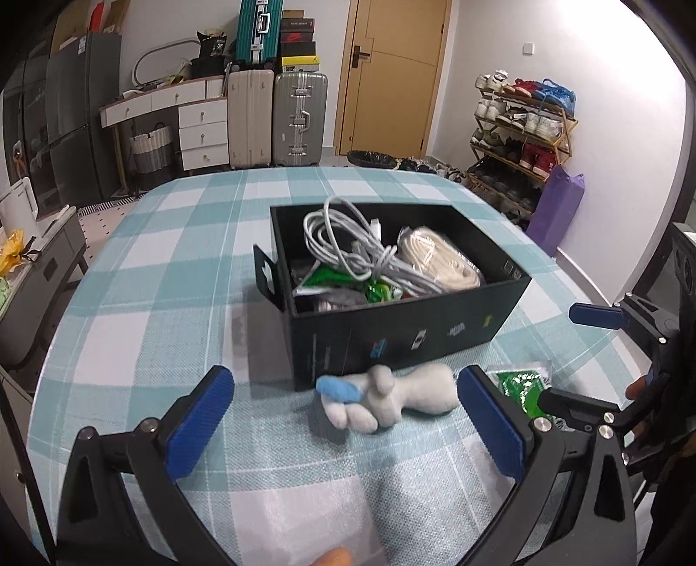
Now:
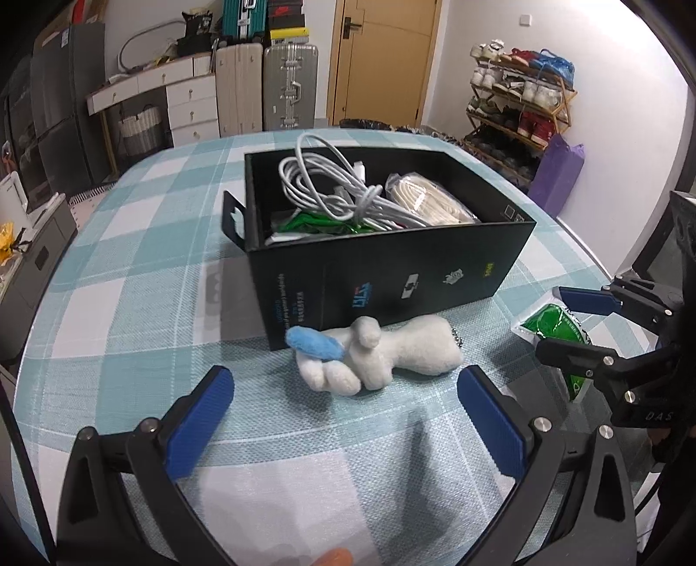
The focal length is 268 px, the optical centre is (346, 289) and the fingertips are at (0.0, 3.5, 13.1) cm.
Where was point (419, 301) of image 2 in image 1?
[426, 348]
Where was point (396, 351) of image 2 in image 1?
[405, 394]
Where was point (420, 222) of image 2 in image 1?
[431, 284]
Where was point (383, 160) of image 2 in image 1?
[396, 212]
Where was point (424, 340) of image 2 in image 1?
[429, 385]
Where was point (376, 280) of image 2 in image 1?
[390, 335]
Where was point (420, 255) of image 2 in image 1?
[429, 315]
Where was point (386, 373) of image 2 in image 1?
[397, 413]
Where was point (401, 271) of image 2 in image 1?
[412, 327]
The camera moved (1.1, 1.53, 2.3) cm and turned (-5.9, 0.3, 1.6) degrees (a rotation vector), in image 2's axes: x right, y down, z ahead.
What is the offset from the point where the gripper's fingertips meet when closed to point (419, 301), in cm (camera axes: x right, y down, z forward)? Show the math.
Match in image 1: (426, 348)
Lens distortion: too large to triangulate
Depth by eye ~ 16.0 cm
Right of the camera = (x - centre x) * depth / focal length = (419 - 346) * 16.0 / 268 = 4.4 cm
Down from the camera = (y - centre y) * depth / focal length = (301 - 289) * 16.0 / 268 = 0.7 cm
From the fingertips = (right, down, depth) - fingertips = (4.4, 0.7, 16.0) - (0.0, 3.5, 13.1) = (4.4, -2.8, 2.9) cm
Between the fingers? no
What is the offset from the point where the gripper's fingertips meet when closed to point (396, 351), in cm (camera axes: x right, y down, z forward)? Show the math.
Match in image 1: (405, 394)
Lens distortion: too large to triangulate
Depth by eye ~ 13.6 cm
Right of the camera = (x - centre x) * depth / focal length = (396 - 346) * 13.6 / 268 = 2.5 cm
Down from the camera = (y - centre y) * depth / focal length = (351 - 289) * 13.6 / 268 = 3.1 cm
From the fingertips = (right, down, depth) - fingertips = (2.5, 3.1, 13.6) - (0.0, 3.5, 13.1) = (2.5, -0.4, 0.5) cm
Between the fingers? maybe
